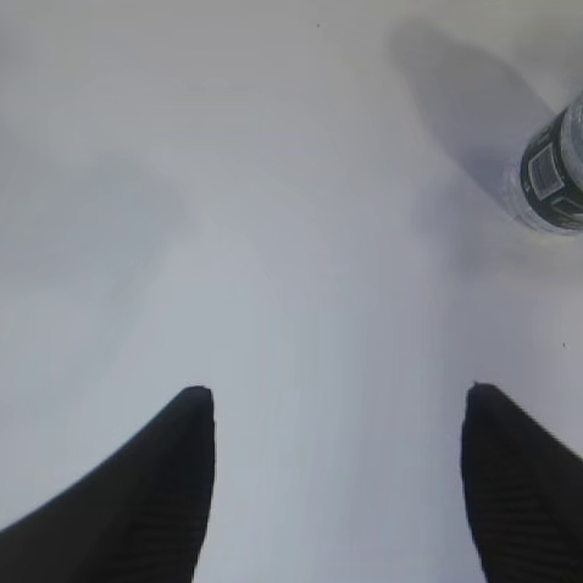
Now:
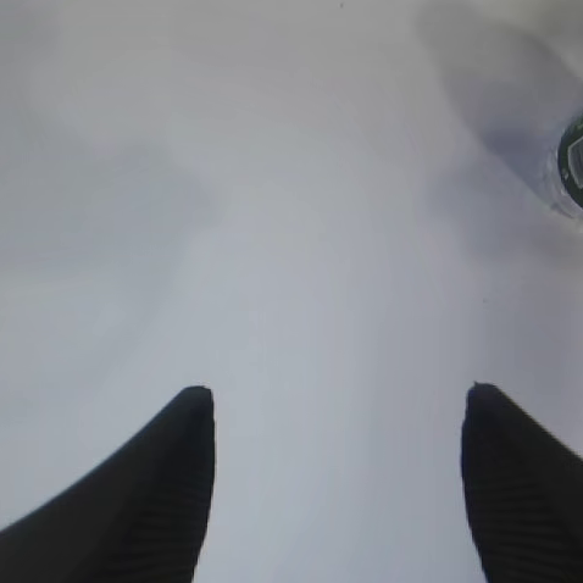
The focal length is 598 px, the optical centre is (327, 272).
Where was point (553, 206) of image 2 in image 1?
[516, 218]
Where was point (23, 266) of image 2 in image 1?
[2, 276]
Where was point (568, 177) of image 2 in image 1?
[530, 189]
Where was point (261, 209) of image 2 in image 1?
[238, 220]
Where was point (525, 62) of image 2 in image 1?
[489, 83]
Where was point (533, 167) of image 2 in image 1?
[498, 181]
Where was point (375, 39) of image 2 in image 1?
[347, 59]
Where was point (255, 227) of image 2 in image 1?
[232, 237]
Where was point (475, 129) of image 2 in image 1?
[443, 145]
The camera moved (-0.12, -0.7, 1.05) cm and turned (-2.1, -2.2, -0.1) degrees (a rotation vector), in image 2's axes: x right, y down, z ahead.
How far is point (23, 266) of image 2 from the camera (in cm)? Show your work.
Match in image 1: (2, 276)
Lens distortion: small
Without the rotation = (2, 276) rotated by (2.1, 2.2, 0.1) degrees = (31, 254)
Parallax in y = 254 - 266 = -12 px
Pixels from centre = 254 - 272 = -18 px
Depth = (focal length * move down - pixels from centre * move ahead) / parallax = (598 * (-0.7) - (-18) * 1.05) / (-12) = (-418.6 - (-18.9)) / (-12) = -399.7 / (-12) = 33.3 cm
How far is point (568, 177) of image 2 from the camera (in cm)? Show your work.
Match in image 1: (530, 189)
Lens distortion: small
Without the rotation = (530, 189) rotated by (2.1, 2.2, 0.1) degrees = (557, 166)
Parallax in x = 557 - 568 = -11 px
Pixels from centre = 557 - 327 = 230 px
Depth = (focal length * move right - pixels from centre * move ahead) / parallax = (598 * (-0.12) - 230 * 1.05) / (-11) = (-71.76 - 241.5) / (-11) = -313.26 / (-11) = 28.5 cm
